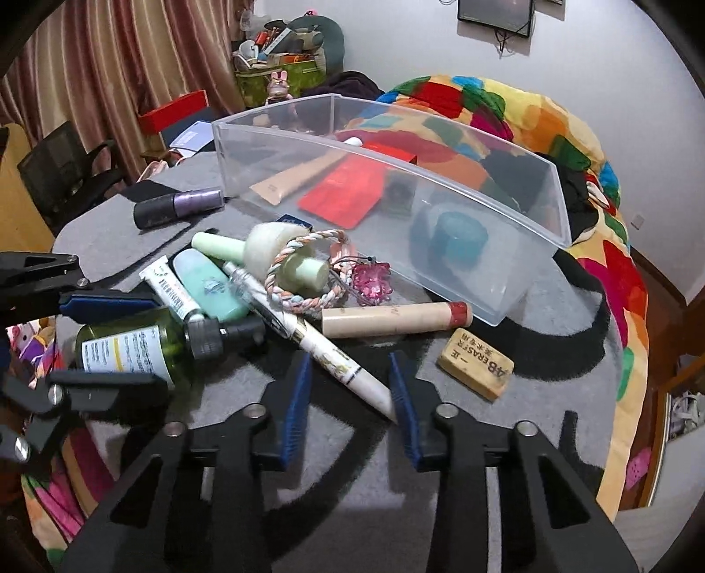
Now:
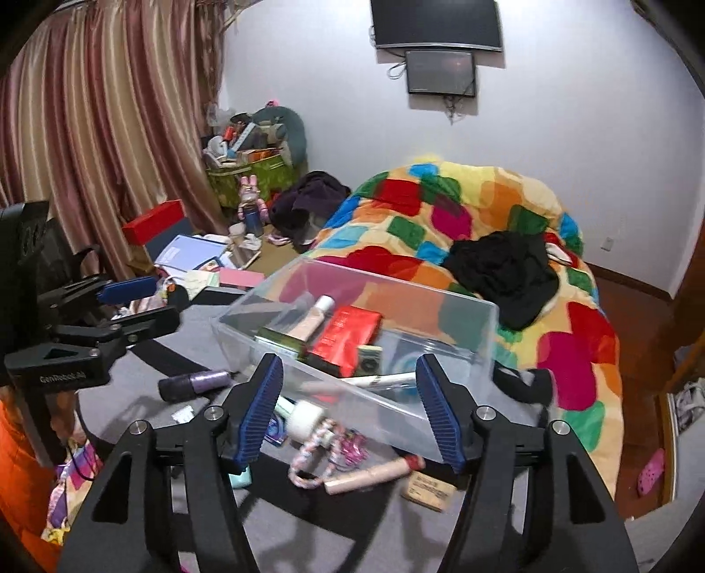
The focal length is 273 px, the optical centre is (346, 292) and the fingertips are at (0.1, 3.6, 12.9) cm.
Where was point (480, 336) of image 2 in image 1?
[534, 198]
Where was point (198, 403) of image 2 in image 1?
[177, 228]
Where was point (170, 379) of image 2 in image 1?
[150, 200]
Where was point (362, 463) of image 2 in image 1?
[382, 303]
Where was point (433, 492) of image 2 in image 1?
[484, 363]
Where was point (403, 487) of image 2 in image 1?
[442, 349]
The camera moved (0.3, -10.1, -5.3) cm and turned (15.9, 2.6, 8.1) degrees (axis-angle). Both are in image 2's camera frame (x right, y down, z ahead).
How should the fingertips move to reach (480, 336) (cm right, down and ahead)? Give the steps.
Match in image 1: (534, 198)
Lens distortion: too large to triangulate
Depth by eye ≈ 28.9 cm
Right of the camera ≈ 15.7 cm
Down from the camera ≈ 5.1 cm
From the fingertips = (right, down, depth) − fingertips = (15.7, 5.1, 28.9) − (0.1, 3.6, 12.9) = (15.6, 1.5, 16.0) cm
Would closing now pinch that exact spot? no
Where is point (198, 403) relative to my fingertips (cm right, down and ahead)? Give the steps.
Match in image 1: (177, 228)
Lens distortion: too large to triangulate
Depth by eye ≈ 25.2 cm
Right of the camera ≈ -16.4 cm
Down from the camera ≈ 12.2 cm
From the fingertips = (right, down, depth) − fingertips = (-16.4, 12.2, 25.2) − (0.1, 3.6, 12.9) = (-16.5, 8.6, 12.3) cm
Would closing now pinch that exact spot? no
